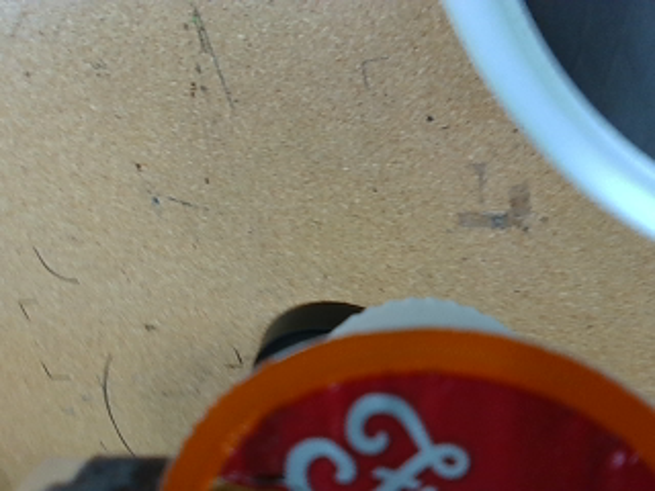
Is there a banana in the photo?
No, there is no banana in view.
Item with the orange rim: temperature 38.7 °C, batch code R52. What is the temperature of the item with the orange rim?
38.7 °C
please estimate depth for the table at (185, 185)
I'd say 16.5 inches.
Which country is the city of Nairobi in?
Nairobi is in Kenya.
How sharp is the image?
The image is rather soft and a bit blurry.
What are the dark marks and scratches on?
On the tan speckled surface.
